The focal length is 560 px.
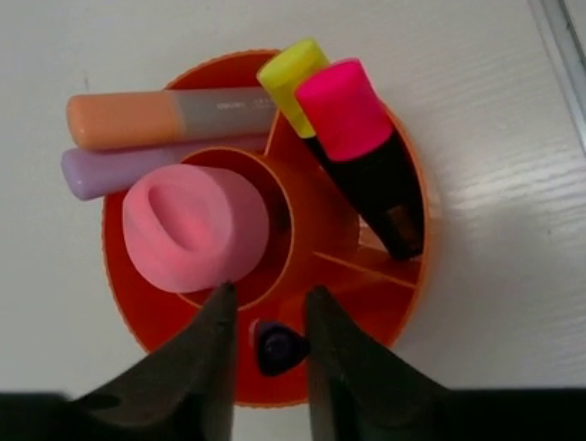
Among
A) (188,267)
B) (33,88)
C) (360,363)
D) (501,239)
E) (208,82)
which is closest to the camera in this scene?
(360,363)

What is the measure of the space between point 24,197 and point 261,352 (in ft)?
1.08

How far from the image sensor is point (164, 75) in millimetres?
356

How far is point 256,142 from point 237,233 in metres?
0.10

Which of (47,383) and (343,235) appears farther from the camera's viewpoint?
(47,383)

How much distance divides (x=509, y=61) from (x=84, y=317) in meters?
0.31

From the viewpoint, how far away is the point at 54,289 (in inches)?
15.22

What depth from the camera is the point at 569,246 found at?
10.72 inches

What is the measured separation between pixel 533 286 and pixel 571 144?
7.2cm

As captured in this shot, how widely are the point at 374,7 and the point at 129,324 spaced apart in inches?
8.33

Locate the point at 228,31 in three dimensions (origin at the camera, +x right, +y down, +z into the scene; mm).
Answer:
(-40, -116, 340)

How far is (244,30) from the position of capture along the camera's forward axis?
336mm

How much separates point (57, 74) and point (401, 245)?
0.919 feet

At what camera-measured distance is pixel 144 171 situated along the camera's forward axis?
23.9 cm

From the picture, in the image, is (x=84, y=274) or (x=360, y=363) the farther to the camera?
(x=84, y=274)

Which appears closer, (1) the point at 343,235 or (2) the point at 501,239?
(1) the point at 343,235

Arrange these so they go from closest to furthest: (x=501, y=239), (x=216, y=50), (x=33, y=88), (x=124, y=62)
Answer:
(x=501, y=239)
(x=216, y=50)
(x=124, y=62)
(x=33, y=88)

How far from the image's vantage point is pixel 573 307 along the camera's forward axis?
271 mm

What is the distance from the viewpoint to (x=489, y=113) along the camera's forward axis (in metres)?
0.29

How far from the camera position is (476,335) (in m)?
0.29

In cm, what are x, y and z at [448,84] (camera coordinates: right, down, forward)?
(8.2, -7.2, 29.3)

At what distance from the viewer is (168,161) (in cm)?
24.4

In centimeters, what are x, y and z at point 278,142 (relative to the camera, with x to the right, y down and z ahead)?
(-0.6, -3.2, 22.9)
